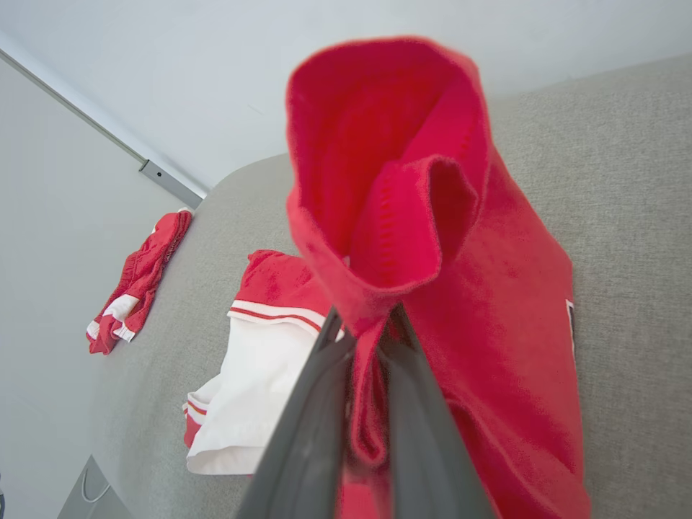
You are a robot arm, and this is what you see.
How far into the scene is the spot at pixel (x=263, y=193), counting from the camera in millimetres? 511 mm
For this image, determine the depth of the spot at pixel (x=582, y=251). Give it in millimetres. 186 mm
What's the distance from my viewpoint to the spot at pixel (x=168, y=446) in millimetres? 335 mm
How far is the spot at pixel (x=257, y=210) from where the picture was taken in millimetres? 489 mm
